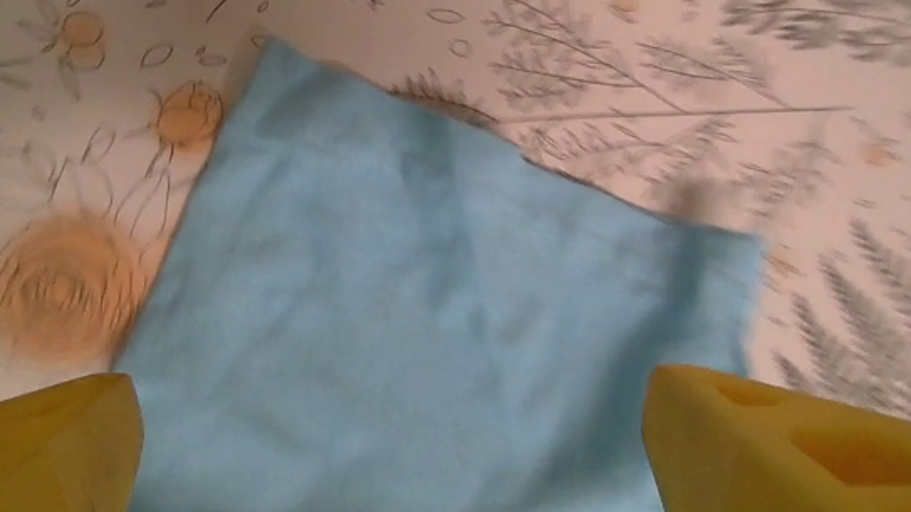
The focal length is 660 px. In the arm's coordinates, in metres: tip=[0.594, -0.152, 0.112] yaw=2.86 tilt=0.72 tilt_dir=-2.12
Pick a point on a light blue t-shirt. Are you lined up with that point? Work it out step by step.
Light blue t-shirt: pixel (401, 334)
Spot straight below the gripper: (317, 362)
Error right in the image: about 0.024 m
Error up in the image: about 0.007 m
Image right, in the arm's axes = (cos(yaw), sin(yaw)) = (cos(2.86), sin(2.86)) = (-0.961, 0.278)
Image up, in the arm's axes = (-sin(yaw), cos(yaw)) = (-0.278, -0.961)
Move = error right * image right + error up * image up = 0.024 * (-0.961, 0.278) + 0.007 * (-0.278, -0.961) = (-0.025, 0.000) m
Goal = tip + move = (0.594, -0.152) + (-0.025, 0.000) = (0.569, -0.152) m
Length of the move = sqrt((-0.025)^2 + 0.000^2) = 0.025 m
Lined up (within 0.02 m)? 0.025 >= 0.02, so no
